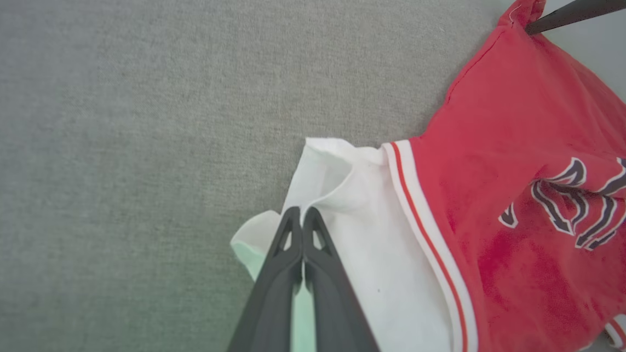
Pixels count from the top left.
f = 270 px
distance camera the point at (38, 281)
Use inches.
4 in
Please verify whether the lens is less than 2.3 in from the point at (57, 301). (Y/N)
N
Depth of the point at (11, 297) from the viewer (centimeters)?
10 cm
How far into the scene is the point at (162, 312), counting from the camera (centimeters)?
12 cm
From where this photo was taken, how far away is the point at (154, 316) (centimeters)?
11 cm
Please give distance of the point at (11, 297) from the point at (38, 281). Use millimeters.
12 mm
